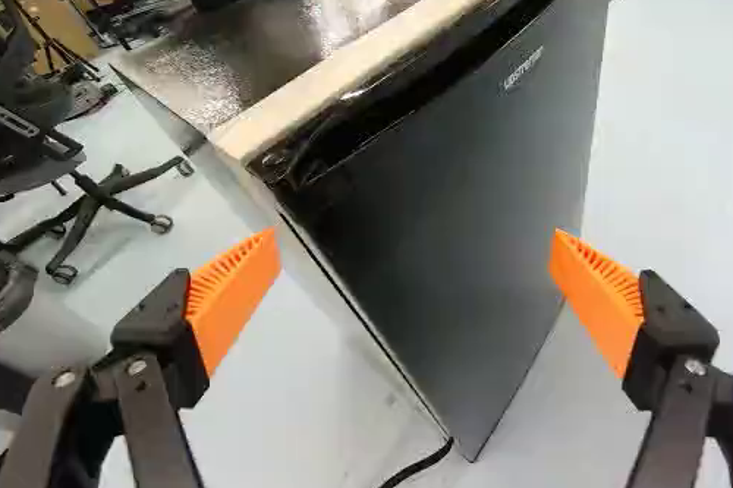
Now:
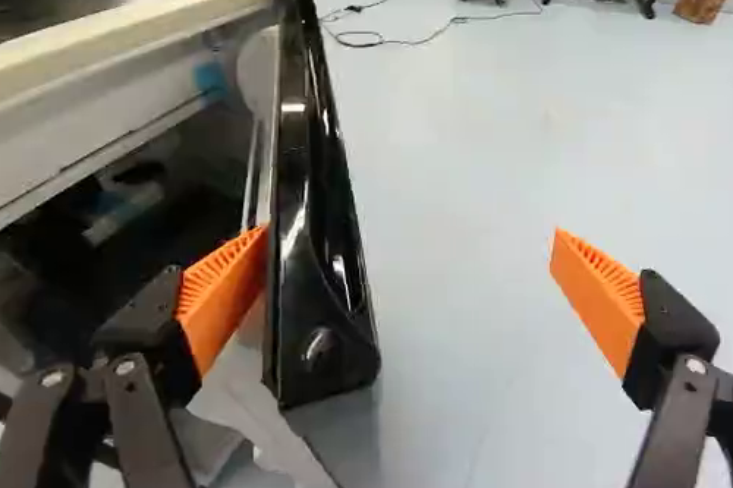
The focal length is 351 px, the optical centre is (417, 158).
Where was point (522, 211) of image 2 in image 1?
out of view
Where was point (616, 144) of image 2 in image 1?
out of view
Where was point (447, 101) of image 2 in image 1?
[648, 68]
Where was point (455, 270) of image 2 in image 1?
[699, 261]
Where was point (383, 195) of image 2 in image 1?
[590, 174]
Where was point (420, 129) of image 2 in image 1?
[619, 102]
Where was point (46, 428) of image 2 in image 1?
on the gripper
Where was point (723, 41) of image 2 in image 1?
out of view
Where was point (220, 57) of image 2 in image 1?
hidden
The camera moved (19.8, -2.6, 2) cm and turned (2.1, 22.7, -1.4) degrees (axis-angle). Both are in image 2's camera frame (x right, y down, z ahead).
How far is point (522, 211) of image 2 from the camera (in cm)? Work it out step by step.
Same point in image 1: out of view, so can't triangulate
Depth ~ 123.6 cm
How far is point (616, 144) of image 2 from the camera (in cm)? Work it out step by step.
Same point in image 1: out of view, so can't triangulate
Depth ~ 160.4 cm
